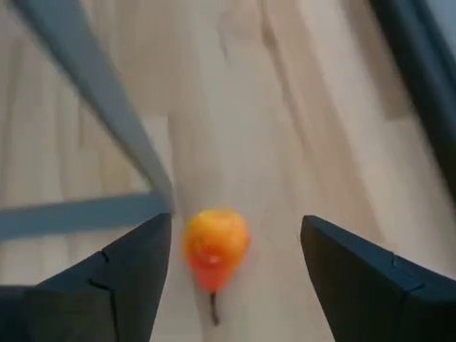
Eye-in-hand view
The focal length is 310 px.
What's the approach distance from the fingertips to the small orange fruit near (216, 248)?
0.008 m
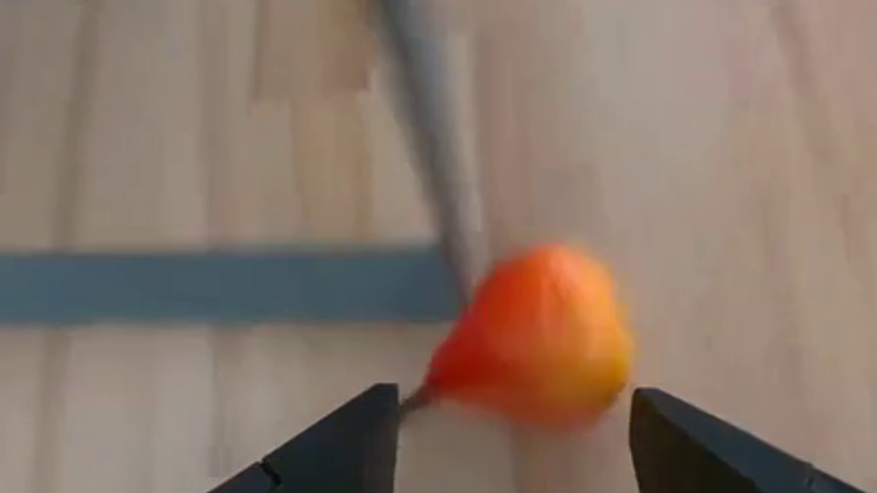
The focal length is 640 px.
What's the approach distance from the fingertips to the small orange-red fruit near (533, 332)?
0.008 m
